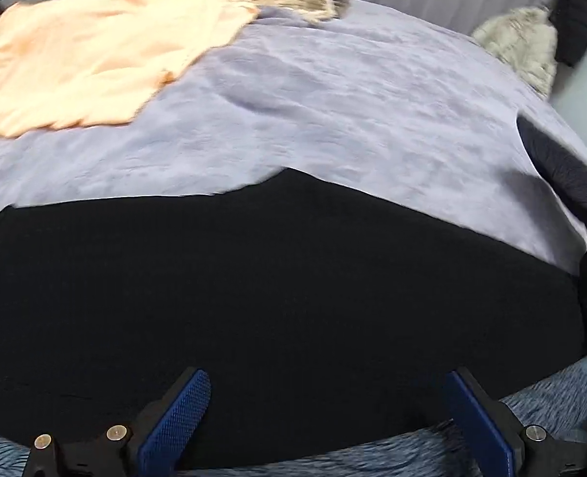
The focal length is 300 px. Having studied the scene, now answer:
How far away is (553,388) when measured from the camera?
0.125m

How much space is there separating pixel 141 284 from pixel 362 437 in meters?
0.131

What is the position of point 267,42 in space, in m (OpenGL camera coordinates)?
(-0.049, 0.317, -0.408)

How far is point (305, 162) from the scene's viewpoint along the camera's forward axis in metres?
0.240

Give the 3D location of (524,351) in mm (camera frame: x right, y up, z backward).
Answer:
(150, -68, -142)

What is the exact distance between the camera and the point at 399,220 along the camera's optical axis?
0.192m

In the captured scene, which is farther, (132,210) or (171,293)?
(132,210)

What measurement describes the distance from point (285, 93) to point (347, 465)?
34.2 cm

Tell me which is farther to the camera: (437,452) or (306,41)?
(306,41)

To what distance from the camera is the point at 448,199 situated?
23.6cm

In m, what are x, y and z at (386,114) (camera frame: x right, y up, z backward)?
(0.102, 0.147, -0.316)

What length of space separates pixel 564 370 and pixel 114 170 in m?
0.381

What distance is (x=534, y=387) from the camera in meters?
0.126

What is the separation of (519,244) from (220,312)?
25.3 centimetres

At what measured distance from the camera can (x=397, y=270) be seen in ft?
0.545

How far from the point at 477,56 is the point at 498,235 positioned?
101.8cm

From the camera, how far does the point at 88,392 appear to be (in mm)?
101

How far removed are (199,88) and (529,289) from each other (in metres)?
0.375

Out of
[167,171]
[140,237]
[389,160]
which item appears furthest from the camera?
[389,160]

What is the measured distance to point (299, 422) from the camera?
0.111 metres

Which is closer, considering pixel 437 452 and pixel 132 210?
pixel 437 452

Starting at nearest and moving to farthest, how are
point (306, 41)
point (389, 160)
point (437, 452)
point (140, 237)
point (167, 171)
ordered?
point (437, 452) → point (140, 237) → point (167, 171) → point (389, 160) → point (306, 41)

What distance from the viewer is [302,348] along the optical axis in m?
0.133
